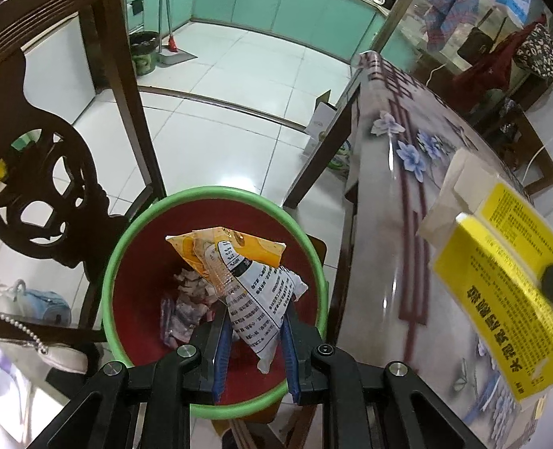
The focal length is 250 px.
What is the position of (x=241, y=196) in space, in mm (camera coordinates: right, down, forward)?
(-39, -32, 276)

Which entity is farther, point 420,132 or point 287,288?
point 420,132

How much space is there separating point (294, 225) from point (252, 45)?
7.045 feet

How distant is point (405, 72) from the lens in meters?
0.48

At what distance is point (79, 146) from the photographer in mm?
227

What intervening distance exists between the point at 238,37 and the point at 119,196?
184.9cm

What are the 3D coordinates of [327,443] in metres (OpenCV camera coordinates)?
(0.015, 0.055, 0.043)

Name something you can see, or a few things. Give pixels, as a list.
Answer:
- dark carved wooden chair (19,135)
- carton (500,295)

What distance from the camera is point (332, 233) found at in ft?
3.63

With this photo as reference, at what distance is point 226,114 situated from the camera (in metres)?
1.25

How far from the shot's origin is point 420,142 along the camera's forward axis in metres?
0.33

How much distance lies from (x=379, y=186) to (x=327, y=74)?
2007mm

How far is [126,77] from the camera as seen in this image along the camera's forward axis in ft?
0.79

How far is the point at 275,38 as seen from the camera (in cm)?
193.1

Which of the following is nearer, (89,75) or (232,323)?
(232,323)

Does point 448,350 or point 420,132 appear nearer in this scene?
point 448,350

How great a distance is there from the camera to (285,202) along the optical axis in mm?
1074

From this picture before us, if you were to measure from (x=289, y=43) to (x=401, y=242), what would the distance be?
2477 mm
